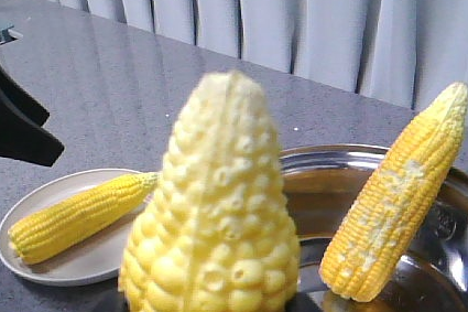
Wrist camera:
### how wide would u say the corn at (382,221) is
Around 4.7 cm.

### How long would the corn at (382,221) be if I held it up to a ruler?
Around 17.7 cm.

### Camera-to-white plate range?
Around 58.7 cm.

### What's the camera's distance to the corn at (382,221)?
Around 40.8 cm.

